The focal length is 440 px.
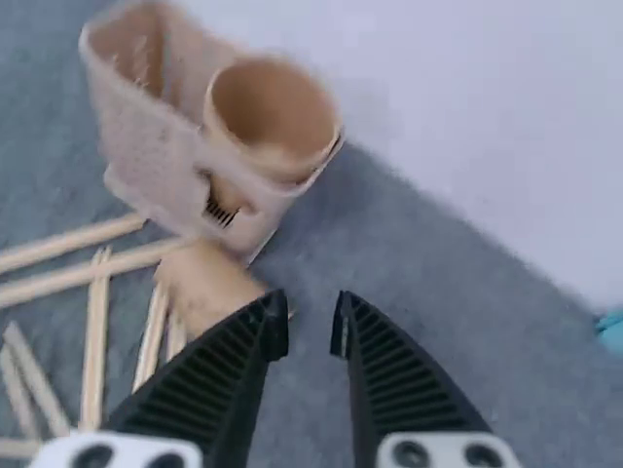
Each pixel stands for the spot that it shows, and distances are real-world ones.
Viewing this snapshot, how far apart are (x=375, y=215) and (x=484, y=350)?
0.564 feet

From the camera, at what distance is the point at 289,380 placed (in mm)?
359

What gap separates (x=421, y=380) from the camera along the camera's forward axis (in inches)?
3.72

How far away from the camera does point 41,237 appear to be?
329mm

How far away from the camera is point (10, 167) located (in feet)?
1.11

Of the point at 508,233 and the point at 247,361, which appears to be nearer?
the point at 247,361

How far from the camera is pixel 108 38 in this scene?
0.838 ft

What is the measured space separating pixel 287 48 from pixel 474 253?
28.7cm

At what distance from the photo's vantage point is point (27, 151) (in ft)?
1.14

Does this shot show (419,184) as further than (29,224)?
Yes

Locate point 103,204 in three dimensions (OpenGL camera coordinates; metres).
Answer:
(-0.175, 0.024, -0.355)

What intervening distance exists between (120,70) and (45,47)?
165 mm

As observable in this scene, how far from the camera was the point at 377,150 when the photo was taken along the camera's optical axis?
0.47 metres

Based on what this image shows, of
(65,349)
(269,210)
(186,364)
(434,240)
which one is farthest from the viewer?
(434,240)

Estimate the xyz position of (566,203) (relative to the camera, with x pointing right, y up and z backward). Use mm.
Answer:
(230, 29, -415)

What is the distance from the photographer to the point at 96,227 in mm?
343

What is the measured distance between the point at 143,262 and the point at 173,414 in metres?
0.28

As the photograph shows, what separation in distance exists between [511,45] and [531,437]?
0.35m

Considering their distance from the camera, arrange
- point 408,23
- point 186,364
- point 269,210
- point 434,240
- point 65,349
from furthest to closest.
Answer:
point 434,240 → point 408,23 → point 65,349 → point 269,210 → point 186,364

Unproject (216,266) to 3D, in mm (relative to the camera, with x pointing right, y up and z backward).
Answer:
(-74, -23, -307)

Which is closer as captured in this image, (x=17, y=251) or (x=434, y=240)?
(x=17, y=251)

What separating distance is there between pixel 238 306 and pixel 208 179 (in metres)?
0.09

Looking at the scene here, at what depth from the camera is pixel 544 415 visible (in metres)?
0.44
